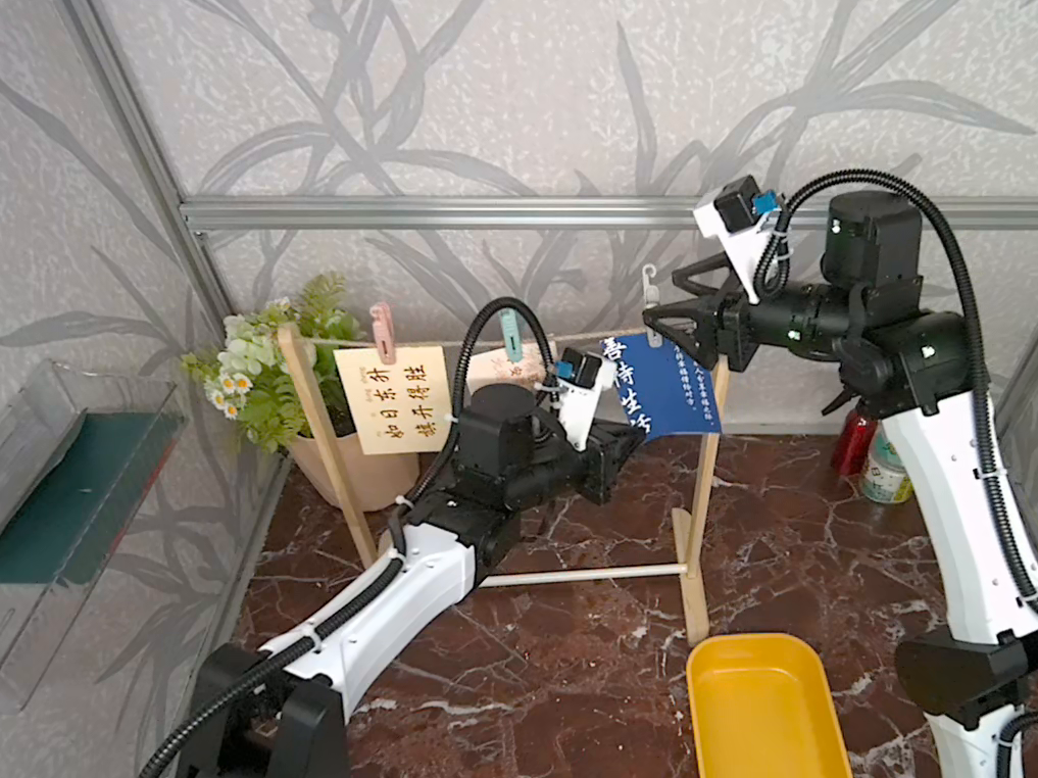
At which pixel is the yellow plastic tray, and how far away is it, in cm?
(768, 690), 94.5 cm
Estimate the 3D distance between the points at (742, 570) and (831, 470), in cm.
25.6
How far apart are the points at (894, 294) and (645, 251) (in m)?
0.53
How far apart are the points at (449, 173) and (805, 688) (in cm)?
78.3
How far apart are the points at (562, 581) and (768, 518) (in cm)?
32.0
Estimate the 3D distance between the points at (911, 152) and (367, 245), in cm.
71.1
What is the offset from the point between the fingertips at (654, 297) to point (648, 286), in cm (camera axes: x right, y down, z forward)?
-0.6, -0.9, -0.3
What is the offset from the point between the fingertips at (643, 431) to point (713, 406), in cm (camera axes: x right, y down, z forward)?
7.1, -2.2, -3.6
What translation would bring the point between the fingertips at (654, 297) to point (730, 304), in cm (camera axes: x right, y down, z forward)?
5.8, 2.5, -7.2
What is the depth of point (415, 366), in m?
0.72
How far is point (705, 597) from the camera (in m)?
1.02
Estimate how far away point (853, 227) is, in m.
0.55
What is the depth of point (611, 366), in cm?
72.3
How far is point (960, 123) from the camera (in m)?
0.90
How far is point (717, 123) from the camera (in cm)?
90.0
